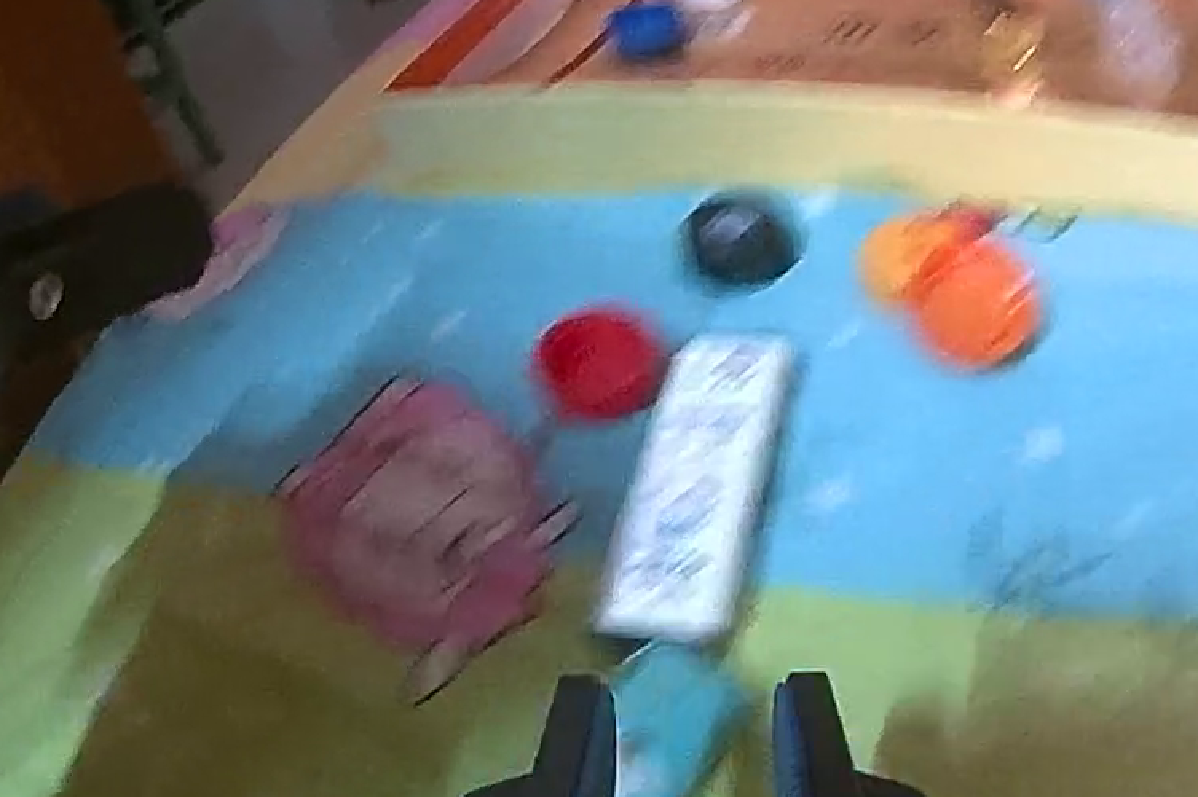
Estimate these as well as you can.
[request] Depth reading at the teal box located at [672, 748]?
[reply] 16.4 cm.
[request] Measure the straight-line distance from the white box located at [702, 488] to the teal box located at [672, 748].
[reply] 5.8 cm.
[request] would the white box located at [702, 488] be more than 1.5 cm across
True or false?
[reply] True.
[request] From this vantage point, how far off is the white box located at [702, 488]?
[reply] 20.2 cm.
